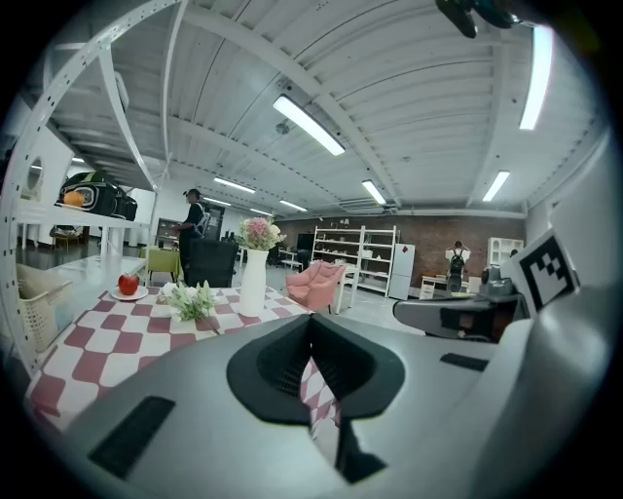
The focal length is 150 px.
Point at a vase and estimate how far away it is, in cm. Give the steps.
Location: (254, 278)
Endpoints: (241, 282), (265, 284)
Apparent span = √((265 - 241)² + (284 - 282)²) = 24 px
Real span ≈ 8.2 cm
Distance = focal length × real span / apparent span = 150 × 8.2 / 24 = 51.2 cm
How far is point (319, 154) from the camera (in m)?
2.64
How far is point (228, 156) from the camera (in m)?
2.88
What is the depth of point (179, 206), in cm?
378.1
